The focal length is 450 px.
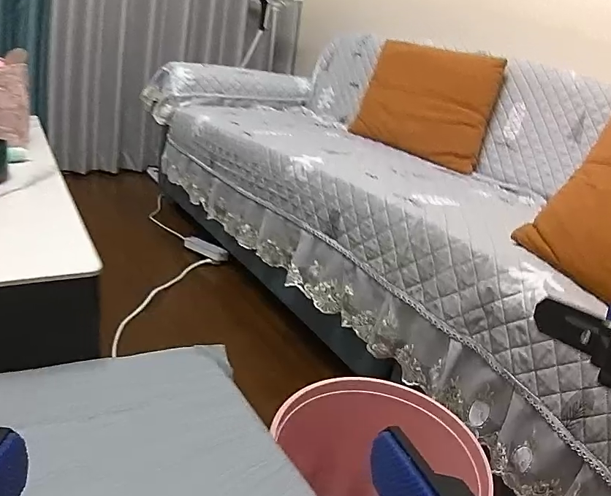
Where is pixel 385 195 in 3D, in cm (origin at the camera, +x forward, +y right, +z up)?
(82.4, 15.0, 9.8)

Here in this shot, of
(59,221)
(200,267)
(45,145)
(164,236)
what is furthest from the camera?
(164,236)

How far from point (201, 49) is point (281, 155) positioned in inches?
56.97

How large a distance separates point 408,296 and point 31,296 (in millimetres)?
593

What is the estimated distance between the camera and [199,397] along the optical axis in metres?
0.388

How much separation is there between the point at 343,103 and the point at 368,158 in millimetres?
743

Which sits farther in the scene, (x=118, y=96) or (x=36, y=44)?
(x=118, y=96)

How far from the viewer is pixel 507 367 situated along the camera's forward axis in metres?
0.596

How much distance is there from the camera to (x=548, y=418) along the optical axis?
53.3 centimetres

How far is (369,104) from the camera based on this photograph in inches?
60.88

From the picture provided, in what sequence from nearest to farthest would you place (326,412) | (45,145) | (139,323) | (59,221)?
(59,221), (326,412), (45,145), (139,323)

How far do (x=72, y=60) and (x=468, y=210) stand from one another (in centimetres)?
186.4

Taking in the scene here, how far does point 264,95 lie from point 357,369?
4.441 feet

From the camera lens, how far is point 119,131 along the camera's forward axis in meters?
2.074

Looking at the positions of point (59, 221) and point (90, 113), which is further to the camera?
point (90, 113)

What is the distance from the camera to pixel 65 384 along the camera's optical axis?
353 mm

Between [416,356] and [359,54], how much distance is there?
143.9cm

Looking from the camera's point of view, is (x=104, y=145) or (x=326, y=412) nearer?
(x=326, y=412)

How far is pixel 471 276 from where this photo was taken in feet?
2.172

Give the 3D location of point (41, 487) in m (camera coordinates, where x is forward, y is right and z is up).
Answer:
(0.250, -0.186, -0.173)

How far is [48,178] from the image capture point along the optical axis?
1.981ft

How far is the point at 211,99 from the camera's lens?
172.2cm

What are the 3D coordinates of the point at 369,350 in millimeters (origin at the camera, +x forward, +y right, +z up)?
(817, 123, -186)
